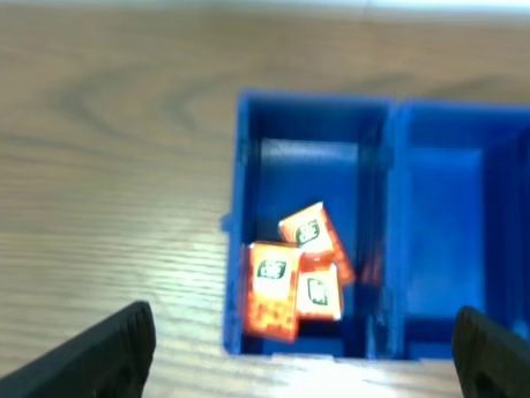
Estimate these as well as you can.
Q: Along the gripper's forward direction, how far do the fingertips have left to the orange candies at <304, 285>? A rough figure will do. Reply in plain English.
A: The orange candies at <304, 285> lies ahead of the gripper tips, along the gripper axis, by 13 centimeters.
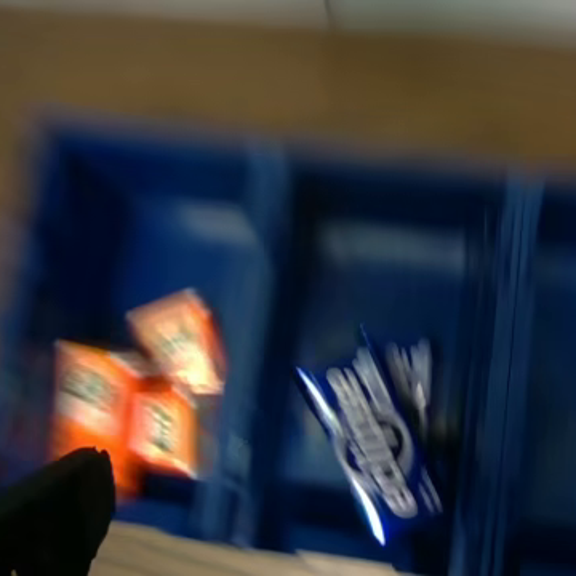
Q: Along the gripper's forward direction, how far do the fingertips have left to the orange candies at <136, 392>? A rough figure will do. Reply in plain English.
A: The orange candies at <136, 392> lies ahead of the gripper tips, along the gripper axis, by 11 centimeters.
